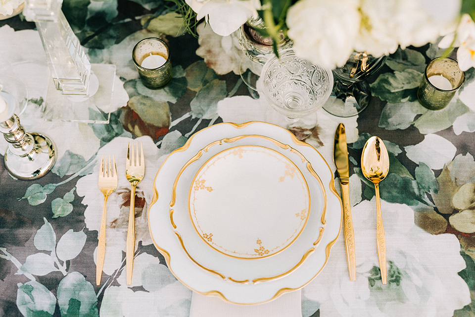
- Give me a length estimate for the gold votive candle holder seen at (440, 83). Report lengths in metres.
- Approximately 0.083 metres.
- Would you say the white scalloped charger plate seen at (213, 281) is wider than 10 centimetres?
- Yes
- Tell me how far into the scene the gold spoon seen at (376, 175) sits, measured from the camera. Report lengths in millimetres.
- I'd say 608 millimetres.
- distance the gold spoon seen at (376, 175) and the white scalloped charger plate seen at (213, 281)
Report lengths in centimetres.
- The distance is about 27.4 centimetres.
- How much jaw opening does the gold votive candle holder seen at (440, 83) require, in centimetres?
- I'd say 5.4 centimetres.
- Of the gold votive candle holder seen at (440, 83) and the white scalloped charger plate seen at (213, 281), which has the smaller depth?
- The white scalloped charger plate is nearer.
